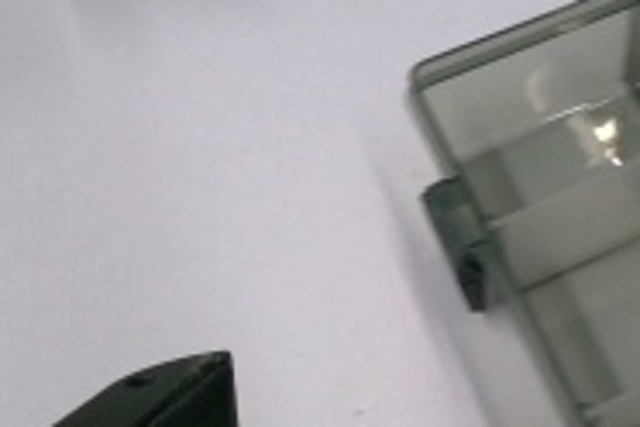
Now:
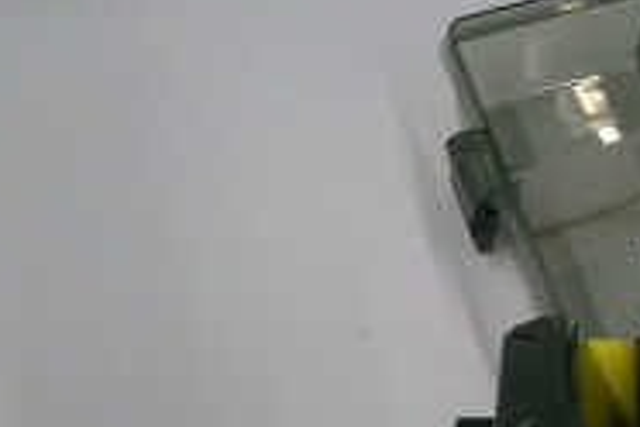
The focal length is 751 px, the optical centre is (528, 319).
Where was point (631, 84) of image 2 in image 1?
[623, 111]
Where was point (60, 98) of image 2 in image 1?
[29, 199]
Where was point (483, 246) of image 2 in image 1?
[476, 304]
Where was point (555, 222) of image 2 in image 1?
[553, 269]
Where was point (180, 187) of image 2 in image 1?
[154, 277]
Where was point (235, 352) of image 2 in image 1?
out of view
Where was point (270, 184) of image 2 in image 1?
[247, 263]
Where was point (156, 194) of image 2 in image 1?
[130, 287]
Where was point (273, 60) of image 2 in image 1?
[243, 133]
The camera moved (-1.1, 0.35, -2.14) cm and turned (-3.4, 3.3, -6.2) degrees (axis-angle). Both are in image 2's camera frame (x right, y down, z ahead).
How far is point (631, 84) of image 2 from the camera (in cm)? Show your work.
Same point in image 1: (623, 111)
Lens distortion: small
With the camera's turn undone = (623, 111) rotated by (3.4, -3.3, 6.2) degrees = (605, 73)
Parallax in x = 605 - 631 = -26 px
Pixels from centre = 605 - 528 = 77 px
Depth = (focal length * move right - pixels from centre * move ahead) / parallax = (751 * (-1.1) - 77 * (-2.14)) / (-26) = (-826.1 - (-164.78)) / (-26) = -661.32 / (-26) = 25.4 cm
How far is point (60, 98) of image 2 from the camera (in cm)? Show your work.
Same point in image 1: (29, 199)
Lens distortion: small
With the camera's turn undone = (29, 199) rotated by (3.4, -3.3, 6.2) degrees = (-24, 88)
Parallax in x = -24 - 60 = -84 px
Pixels from centre = -24 - 528 = -552 px
Depth = (focal length * move right - pixels from centre * move ahead) / parallax = (751 * (-1.1) - (-552) * (-2.14)) / (-84) = (-826.1 - 1181.28) / (-84) = -2007.38 / (-84) = 23.9 cm
